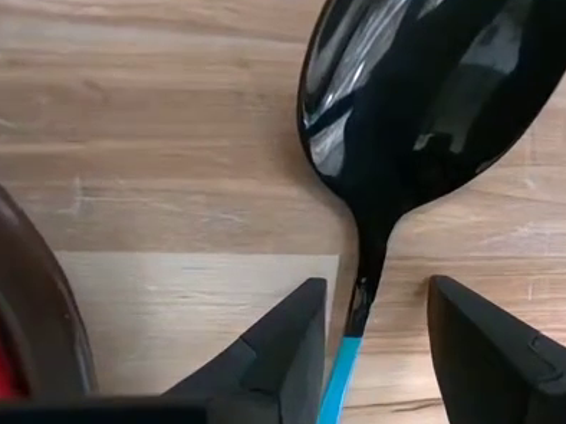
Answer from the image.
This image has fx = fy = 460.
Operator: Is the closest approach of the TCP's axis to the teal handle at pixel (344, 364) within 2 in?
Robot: Yes.
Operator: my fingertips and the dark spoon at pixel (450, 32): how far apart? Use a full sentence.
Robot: Right now, the dark spoon at pixel (450, 32) is 6.0 cm from the gripper tips.
